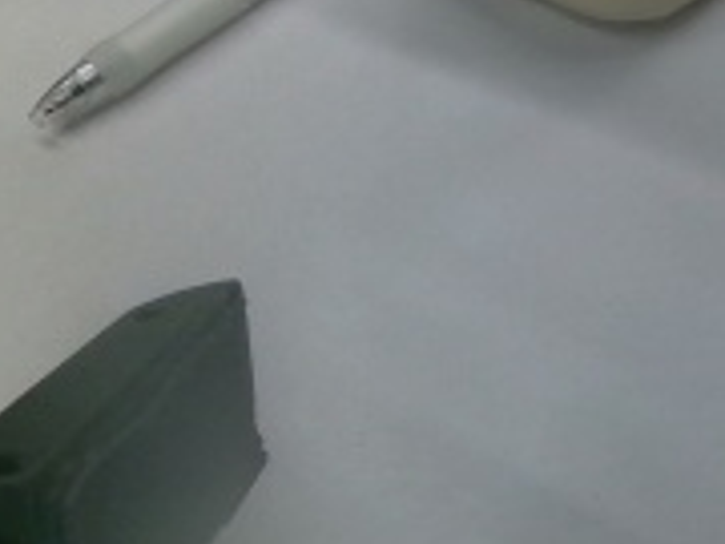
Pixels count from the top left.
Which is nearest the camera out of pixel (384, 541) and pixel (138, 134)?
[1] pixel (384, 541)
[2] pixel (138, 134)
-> 1
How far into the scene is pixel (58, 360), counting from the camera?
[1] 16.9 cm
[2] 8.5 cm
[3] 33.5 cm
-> 1
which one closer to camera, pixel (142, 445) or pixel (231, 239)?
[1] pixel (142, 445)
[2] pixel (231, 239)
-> 1
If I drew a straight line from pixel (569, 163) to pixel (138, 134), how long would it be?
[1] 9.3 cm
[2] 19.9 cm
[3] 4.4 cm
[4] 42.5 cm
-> 1
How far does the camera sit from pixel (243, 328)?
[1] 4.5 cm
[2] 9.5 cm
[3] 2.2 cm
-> 2
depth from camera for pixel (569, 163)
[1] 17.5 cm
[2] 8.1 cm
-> 1
